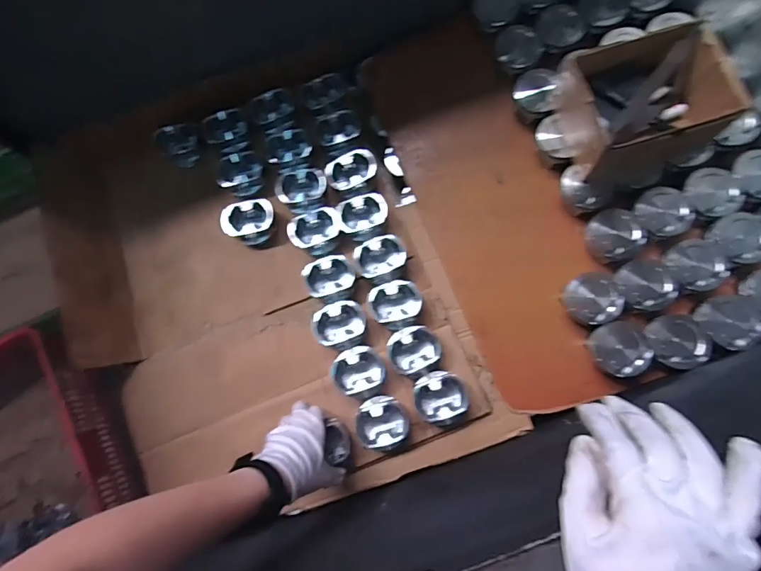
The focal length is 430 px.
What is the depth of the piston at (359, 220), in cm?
70.4
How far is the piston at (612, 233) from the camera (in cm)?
64.8
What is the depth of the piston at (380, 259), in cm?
68.2
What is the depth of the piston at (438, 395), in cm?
62.6
